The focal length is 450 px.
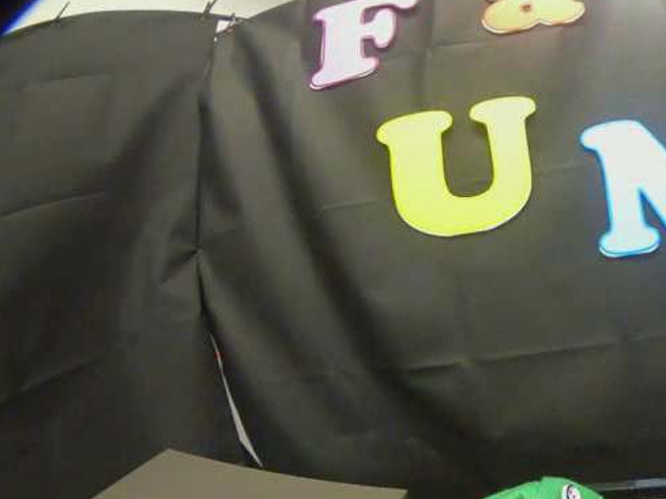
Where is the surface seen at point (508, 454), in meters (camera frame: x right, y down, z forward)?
(0.342, 0.496, 0.789)

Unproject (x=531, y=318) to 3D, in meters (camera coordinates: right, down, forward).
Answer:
(0.380, 0.151, 0.784)

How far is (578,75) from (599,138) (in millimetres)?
187

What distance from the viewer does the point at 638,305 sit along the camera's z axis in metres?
0.67

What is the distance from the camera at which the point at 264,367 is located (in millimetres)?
1018

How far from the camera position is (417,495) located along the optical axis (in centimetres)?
89.9

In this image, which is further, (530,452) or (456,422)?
(456,422)

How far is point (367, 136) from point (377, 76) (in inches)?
7.11

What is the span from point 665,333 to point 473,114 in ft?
2.16

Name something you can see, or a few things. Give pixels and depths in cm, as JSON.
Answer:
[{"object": "black cloth wall", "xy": [541, 347], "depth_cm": 76.8}]

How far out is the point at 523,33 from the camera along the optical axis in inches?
34.10

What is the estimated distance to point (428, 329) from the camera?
0.90 metres

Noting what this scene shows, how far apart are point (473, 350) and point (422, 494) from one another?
1.433ft

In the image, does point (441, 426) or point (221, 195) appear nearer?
point (441, 426)

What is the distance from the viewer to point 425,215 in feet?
3.02

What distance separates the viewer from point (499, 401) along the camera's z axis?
805 millimetres

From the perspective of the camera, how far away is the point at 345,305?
0.99 meters

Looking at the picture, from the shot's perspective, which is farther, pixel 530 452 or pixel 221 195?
pixel 221 195
